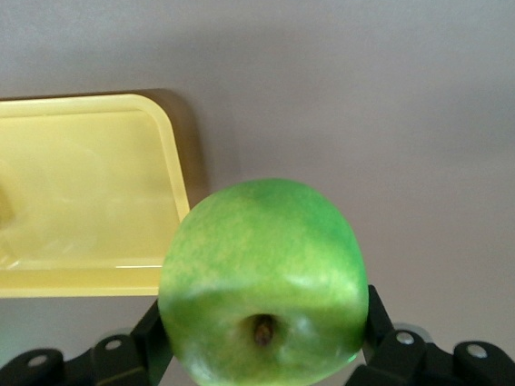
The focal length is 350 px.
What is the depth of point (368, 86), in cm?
35.8
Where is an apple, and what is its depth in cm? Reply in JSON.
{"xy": [263, 301], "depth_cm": 10.7}
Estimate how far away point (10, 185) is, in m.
0.420
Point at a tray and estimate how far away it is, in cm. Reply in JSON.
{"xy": [94, 200], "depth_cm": 42.5}
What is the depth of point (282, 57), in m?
0.348
